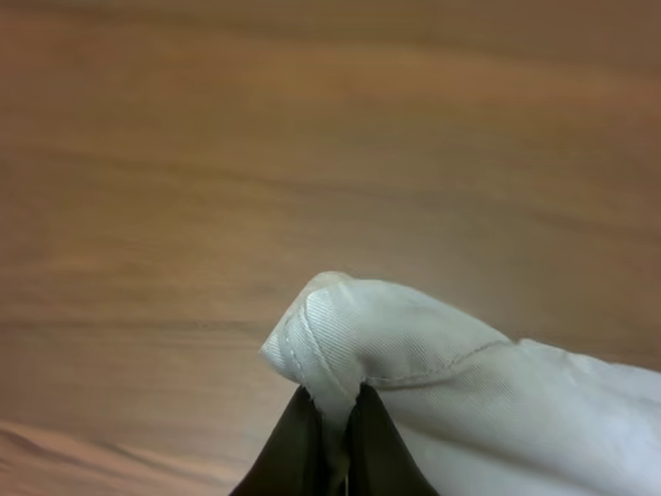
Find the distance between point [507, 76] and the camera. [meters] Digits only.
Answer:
0.395
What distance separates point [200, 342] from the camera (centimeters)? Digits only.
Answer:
31.2
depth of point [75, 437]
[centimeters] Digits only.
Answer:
29.0
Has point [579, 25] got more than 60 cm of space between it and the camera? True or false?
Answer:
False.
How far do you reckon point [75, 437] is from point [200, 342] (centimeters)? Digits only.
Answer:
9.8
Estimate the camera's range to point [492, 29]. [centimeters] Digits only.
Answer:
41.5
